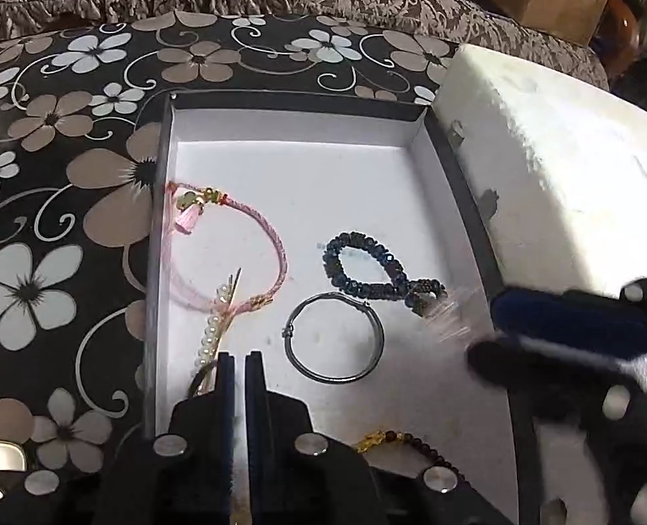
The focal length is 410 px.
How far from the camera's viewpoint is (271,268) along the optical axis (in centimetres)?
21.5

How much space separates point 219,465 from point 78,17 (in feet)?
2.642

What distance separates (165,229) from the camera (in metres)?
0.192

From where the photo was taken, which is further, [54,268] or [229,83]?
[229,83]

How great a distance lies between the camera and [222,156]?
0.806 feet

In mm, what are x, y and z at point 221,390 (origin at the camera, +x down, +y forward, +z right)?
(34, 100, -26)

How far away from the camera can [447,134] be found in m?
0.241

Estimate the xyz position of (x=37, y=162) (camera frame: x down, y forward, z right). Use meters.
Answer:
(-0.070, 0.218, -0.187)

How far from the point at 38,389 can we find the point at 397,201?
0.767 ft

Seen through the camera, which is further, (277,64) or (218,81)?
(277,64)

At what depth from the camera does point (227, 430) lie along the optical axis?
0.277ft

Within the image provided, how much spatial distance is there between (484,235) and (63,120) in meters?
0.289

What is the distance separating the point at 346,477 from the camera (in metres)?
0.070

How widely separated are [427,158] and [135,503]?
25.7cm

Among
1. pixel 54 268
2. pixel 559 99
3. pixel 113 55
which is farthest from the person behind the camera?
pixel 113 55

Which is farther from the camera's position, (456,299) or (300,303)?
(456,299)

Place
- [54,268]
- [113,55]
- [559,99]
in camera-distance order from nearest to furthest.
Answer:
1. [54,268]
2. [559,99]
3. [113,55]

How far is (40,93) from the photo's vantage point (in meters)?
0.249

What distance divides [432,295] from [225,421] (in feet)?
0.545

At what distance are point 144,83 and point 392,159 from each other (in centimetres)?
19.5

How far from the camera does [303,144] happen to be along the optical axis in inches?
10.39

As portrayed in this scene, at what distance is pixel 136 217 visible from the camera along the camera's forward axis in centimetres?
21.6

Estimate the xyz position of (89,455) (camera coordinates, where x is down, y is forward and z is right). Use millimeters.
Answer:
(91, 151, -104)
